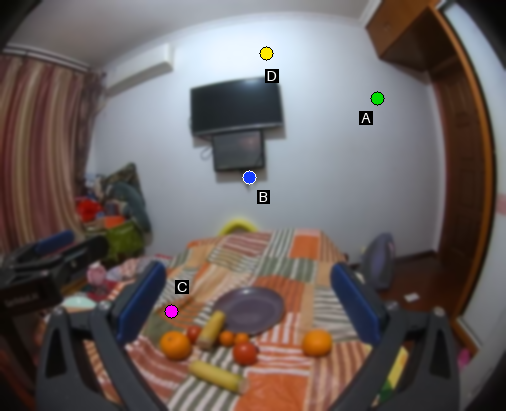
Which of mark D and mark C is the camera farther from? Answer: mark D
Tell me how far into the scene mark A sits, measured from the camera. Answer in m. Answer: 1.20 meters
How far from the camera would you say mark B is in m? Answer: 1.50 meters
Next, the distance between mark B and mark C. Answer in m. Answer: 1.19 meters
